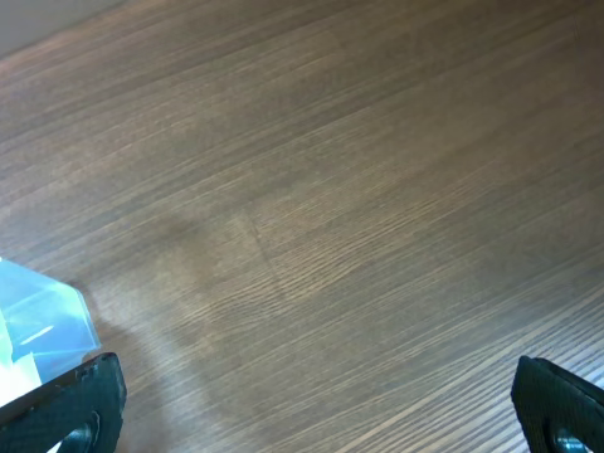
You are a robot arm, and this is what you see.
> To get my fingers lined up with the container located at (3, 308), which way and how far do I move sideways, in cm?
20.3cm left.
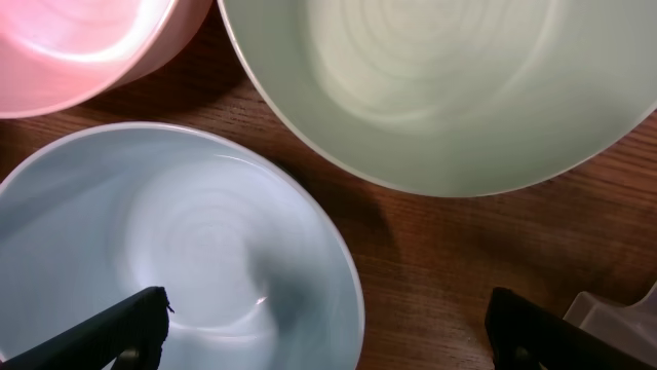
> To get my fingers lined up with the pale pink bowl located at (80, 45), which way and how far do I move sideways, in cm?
9.4cm left.
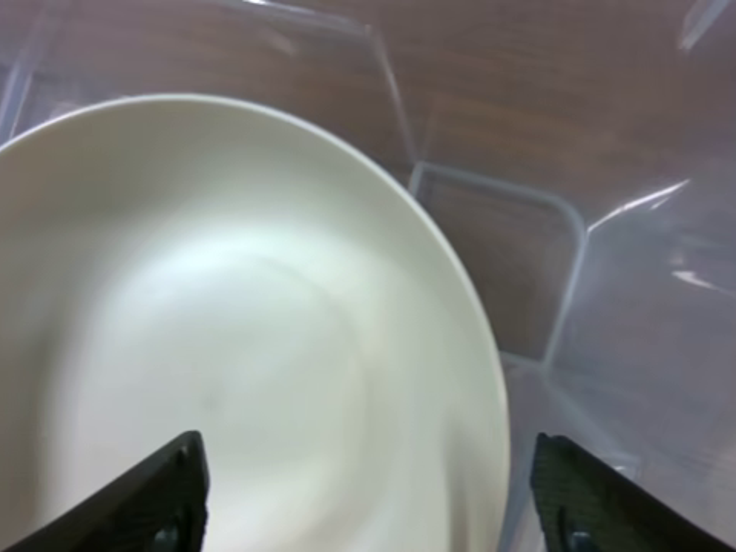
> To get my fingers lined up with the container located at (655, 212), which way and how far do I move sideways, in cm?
11.0cm right.
